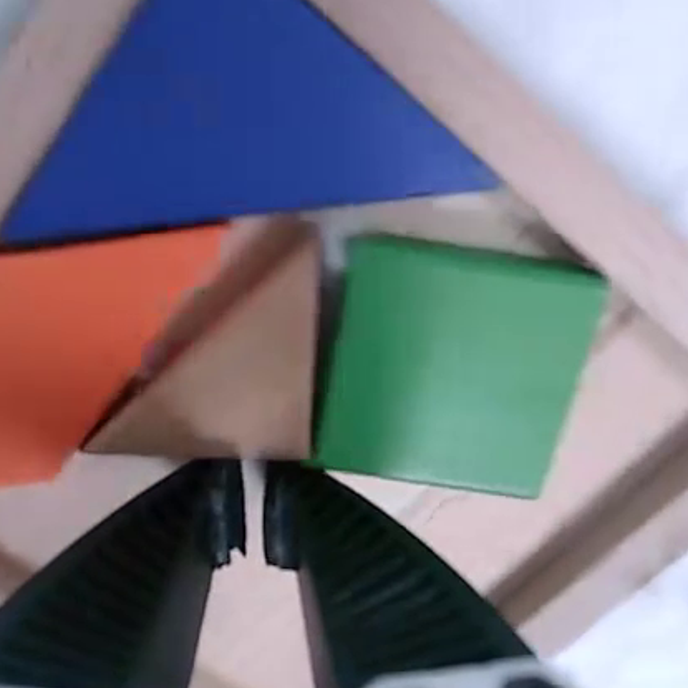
(1) Wedging a spacer between the green square and the orange parallelogram, should it be placed just right or left of the orange parallelogram in the image?
Solution: Right.
(2) In the picture, is moving to the orange parallelogram from the centre a move towards or away from the left edge?
Solution: Towards.
(3) Is it accurate to tell a viewer of this photo that the green square sits on the right side of the large dark blue triangle @ [242, 108]?
Solution: Yes.
